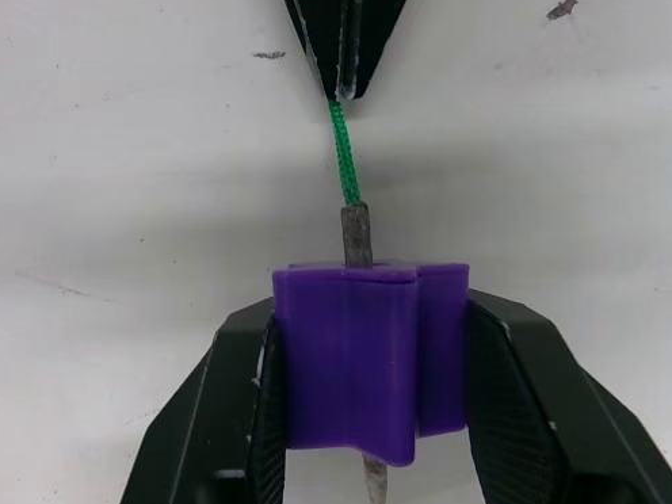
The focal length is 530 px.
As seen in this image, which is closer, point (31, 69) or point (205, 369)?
point (205, 369)

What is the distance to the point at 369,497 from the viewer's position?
0.313 feet

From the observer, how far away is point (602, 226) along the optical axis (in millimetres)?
115

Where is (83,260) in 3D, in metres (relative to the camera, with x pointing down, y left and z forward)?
(0.002, 0.049, 0.101)

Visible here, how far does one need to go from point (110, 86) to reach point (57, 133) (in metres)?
0.014

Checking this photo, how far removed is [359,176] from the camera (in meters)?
0.106

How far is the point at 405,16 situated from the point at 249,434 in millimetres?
87

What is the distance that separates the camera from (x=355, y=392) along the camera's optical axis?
0.083 meters

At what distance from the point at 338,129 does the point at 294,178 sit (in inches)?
0.50

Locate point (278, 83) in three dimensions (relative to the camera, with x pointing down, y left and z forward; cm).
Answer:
(-3.3, 1.1, 10.5)

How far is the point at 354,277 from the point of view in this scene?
0.272ft

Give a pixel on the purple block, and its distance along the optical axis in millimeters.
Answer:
(373, 358), 81 millimeters

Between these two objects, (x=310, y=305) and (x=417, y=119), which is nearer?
(x=310, y=305)

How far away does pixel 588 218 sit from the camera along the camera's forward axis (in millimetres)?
115

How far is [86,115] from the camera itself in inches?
3.98

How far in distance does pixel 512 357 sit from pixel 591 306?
0.054m

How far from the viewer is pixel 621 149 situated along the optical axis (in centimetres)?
11.7

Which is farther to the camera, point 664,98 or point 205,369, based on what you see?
point 664,98
